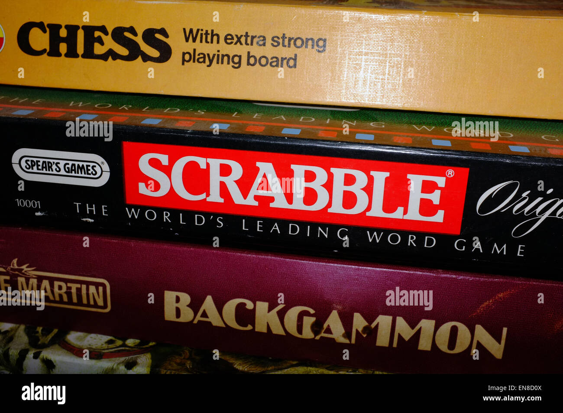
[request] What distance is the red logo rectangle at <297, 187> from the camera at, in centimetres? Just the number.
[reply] 21.7
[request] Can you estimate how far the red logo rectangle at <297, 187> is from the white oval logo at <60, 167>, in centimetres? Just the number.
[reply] 8.6
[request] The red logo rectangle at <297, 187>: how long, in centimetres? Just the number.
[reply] 11.7
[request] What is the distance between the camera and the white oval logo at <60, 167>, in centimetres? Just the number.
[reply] 22.5
